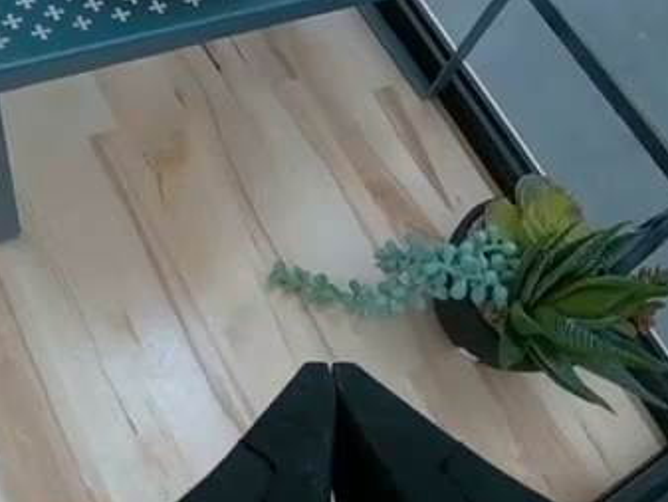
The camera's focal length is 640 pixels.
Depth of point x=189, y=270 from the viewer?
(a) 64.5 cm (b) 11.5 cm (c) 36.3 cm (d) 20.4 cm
c
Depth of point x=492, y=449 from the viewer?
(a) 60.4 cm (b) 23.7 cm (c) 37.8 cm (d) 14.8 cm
c
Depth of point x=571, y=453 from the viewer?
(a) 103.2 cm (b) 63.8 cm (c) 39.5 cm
c
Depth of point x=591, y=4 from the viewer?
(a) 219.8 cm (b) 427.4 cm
a
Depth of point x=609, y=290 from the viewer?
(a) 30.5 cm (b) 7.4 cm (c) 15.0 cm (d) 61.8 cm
a
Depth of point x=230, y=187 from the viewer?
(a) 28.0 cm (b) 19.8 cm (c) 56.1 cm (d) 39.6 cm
d
